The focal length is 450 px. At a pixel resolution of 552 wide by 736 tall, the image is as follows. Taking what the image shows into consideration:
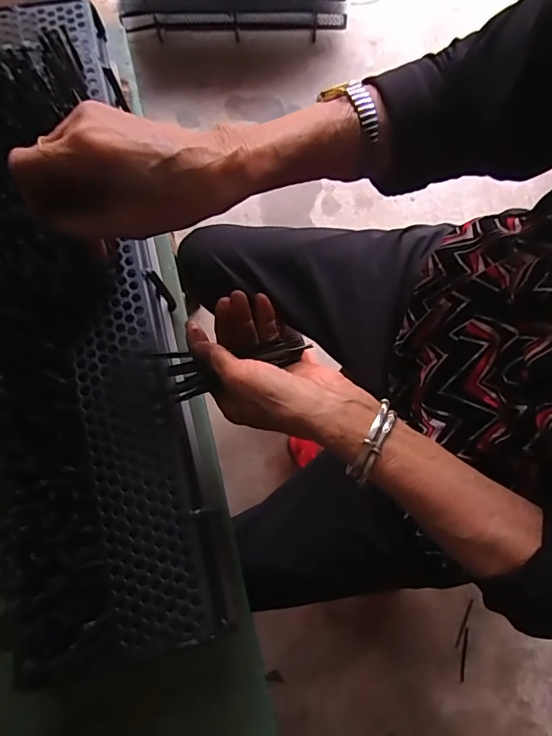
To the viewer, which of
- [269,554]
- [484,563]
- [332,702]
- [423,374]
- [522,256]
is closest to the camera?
[484,563]

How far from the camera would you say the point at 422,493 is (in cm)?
28.4

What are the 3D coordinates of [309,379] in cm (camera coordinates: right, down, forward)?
(2.5, 1.1, 31.0)

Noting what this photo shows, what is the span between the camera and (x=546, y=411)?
0.272 metres

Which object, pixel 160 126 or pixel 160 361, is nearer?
pixel 160 126

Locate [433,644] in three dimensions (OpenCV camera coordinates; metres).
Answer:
(0.332, 0.582, 0.856)

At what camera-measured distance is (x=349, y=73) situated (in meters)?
1.419

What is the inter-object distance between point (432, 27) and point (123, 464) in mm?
1663

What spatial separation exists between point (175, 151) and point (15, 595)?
0.299 metres

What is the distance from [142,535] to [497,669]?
904 mm

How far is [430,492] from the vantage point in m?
0.283

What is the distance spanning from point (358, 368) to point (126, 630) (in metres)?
0.341

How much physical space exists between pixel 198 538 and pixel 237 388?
0.388 ft

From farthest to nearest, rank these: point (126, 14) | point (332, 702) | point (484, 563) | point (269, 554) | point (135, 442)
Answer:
point (126, 14) > point (332, 702) > point (269, 554) > point (135, 442) > point (484, 563)

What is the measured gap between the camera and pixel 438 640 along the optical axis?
0.858m

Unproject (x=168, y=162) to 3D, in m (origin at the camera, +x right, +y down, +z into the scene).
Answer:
(-0.060, -0.114, 0.283)

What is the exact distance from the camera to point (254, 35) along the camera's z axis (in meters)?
1.453

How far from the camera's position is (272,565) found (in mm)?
485

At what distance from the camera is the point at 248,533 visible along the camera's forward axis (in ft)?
1.676

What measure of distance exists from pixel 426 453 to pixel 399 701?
2.725 feet

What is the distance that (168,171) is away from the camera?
0.284m

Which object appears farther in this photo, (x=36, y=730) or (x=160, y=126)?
(x=36, y=730)
